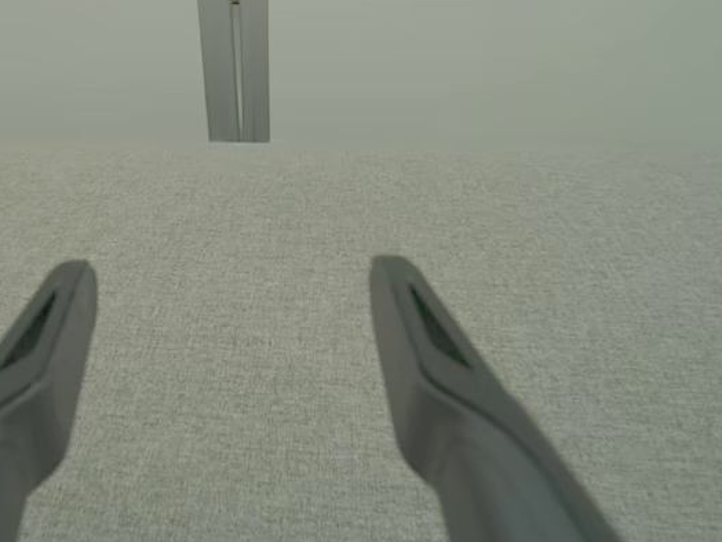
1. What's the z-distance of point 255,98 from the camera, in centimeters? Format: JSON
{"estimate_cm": 77.2}
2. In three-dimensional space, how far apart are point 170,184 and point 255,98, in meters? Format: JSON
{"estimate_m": 0.393}
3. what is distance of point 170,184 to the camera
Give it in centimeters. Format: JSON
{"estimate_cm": 40.7}
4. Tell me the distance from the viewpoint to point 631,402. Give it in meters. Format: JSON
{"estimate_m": 0.285}
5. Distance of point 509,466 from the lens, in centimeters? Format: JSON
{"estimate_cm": 7.9}
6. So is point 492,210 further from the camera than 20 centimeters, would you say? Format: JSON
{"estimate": true}
